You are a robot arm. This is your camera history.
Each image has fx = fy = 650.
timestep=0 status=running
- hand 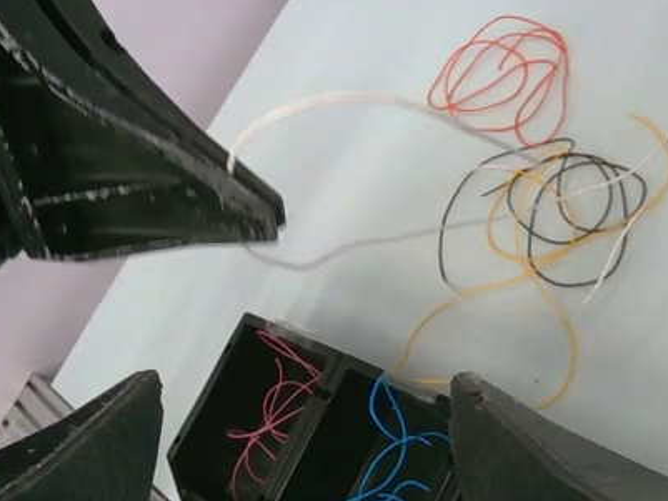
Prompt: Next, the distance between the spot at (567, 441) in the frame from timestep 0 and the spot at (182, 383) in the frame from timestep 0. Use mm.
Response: 630 mm.

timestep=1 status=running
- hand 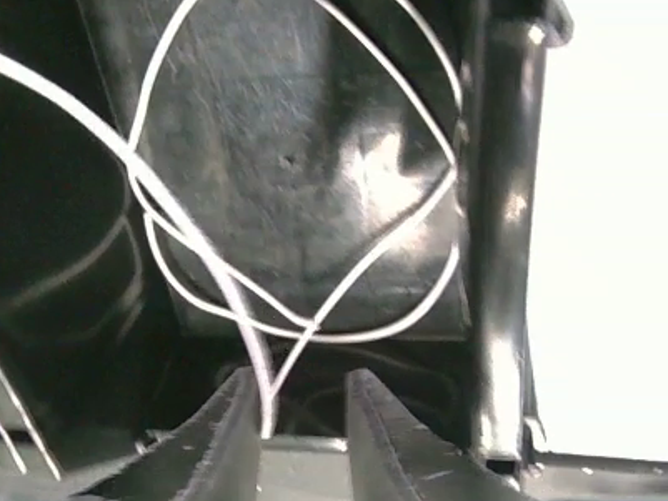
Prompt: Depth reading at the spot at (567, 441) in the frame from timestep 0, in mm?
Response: 96 mm.

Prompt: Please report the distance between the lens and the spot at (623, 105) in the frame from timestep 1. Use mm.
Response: 167 mm.

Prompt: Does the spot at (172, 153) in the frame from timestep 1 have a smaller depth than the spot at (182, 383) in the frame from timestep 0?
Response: Yes.

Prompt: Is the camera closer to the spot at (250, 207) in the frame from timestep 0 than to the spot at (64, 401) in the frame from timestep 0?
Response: Yes.

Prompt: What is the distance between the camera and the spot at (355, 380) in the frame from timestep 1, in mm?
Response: 129 mm.

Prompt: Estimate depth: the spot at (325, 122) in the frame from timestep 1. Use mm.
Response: 179 mm.

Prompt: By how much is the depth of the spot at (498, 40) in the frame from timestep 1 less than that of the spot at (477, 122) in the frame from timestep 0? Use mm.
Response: 545 mm.

